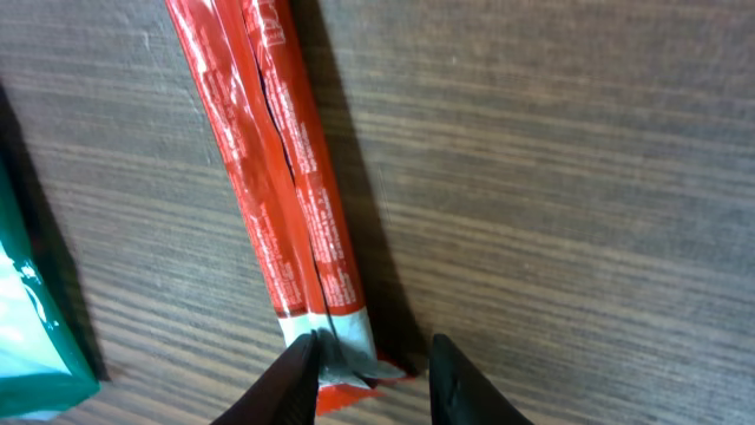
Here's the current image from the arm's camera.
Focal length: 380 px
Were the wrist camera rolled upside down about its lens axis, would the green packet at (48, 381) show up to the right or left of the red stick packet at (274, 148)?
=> right
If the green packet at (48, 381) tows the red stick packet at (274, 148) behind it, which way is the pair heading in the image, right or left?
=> left
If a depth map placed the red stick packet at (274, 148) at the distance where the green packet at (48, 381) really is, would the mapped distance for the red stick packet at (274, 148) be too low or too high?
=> too high
